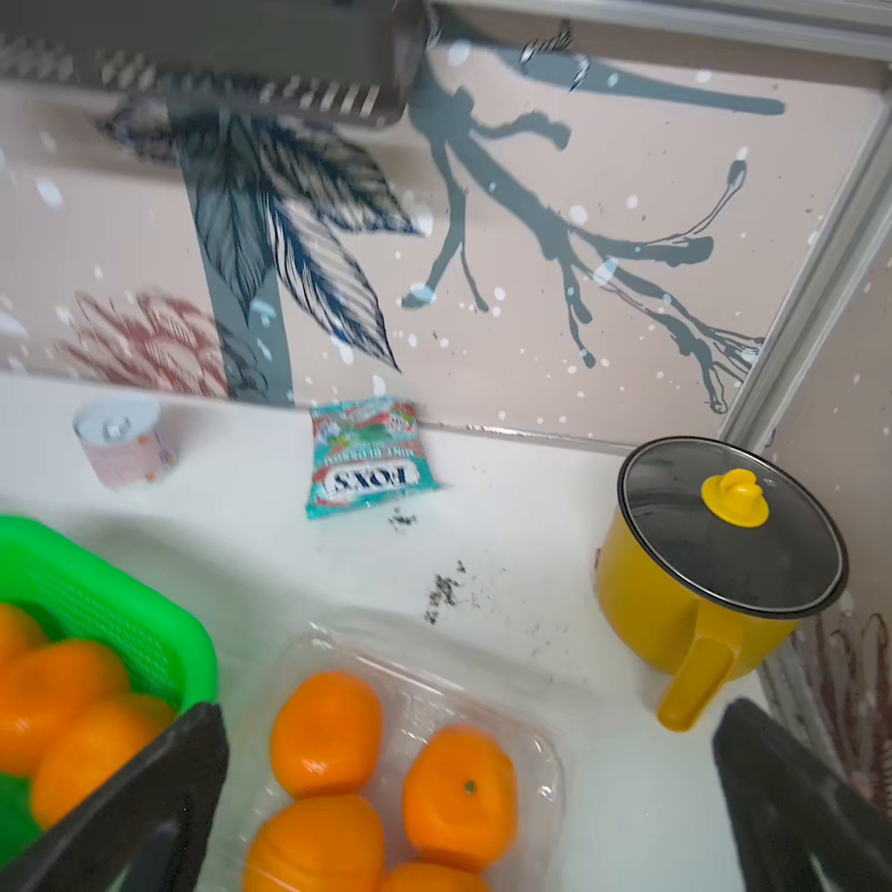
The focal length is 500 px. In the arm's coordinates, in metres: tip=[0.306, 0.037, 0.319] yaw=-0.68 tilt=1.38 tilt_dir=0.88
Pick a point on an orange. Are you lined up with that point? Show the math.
Orange: pixel (323, 748)
Spot straight below the gripper: below the image
Gap right in the image ≈ -0.083 m
Gap up in the image ≈ 0.093 m
Image right, in the arm's axes = (cos(yaw), sin(yaw)) = (cos(-0.68), sin(-0.68)) = (0.778, -0.629)
Image up, in the arm's axes = (-sin(yaw), cos(yaw)) = (0.629, 0.778)
Move = gap right · image right + gap up · image up = -0.083 · (0.778, -0.629) + 0.093 · (0.629, 0.778) = (-0.006, 0.125) m
Target = tip + move = (0.306, 0.037) + (-0.006, 0.125) = (0.300, 0.162) m
Distance to move = √((-0.006)² + 0.125²) = 0.125 m
Lined up (within 0.02 m)? 0.125 ≥ 0.02, so no
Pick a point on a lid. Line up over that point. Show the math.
Lid: pixel (730, 525)
Spot straight below the gripper: below the image
Gap right in the image ≈ 0.199 m
Gap up in the image ≈ 0.219 m
Image right, in the arm's axes = (cos(yaw), sin(yaw)) = (cos(-0.68), sin(-0.68)) = (0.778, -0.629)
Image up, in the arm's axes = (-sin(yaw), cos(yaw)) = (0.629, 0.778)
Move = gap right · image right + gap up · image up = 0.199 · (0.778, -0.629) + 0.219 · (0.629, 0.778) = (0.293, 0.045) m
Target = tip + move = (0.306, 0.037) + (0.293, 0.045) = (0.599, 0.082) m
Distance to move = √(0.293² + 0.045²) = 0.296 m
Lined up before moving (within 0.02 m)? 0.296 ≥ 0.02, so no
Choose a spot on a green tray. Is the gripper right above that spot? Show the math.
Green tray: pixel (21, 571)
Spot straight below the gripper: below the image
Gap right in the image ≈ -0.319 m
Gap up in the image ≈ 0.184 m
Image right, in the arm's axes = (cos(yaw), sin(yaw)) = (cos(-0.68), sin(-0.68)) = (0.778, -0.629)
Image up, in the arm's axes = (-sin(yaw), cos(yaw)) = (0.629, 0.778)
Move = gap right · image right + gap up · image up = -0.319 · (0.778, -0.629) + 0.184 · (0.629, 0.778) = (-0.132, 0.344) m
Target = tip + move = (0.306, 0.037) + (-0.132, 0.344) = (0.174, 0.381) m
Distance to move = √((-0.132)² + 0.344²) = 0.368 m
Lined up (within 0.02 m)? 0.368 ≥ 0.02, so no
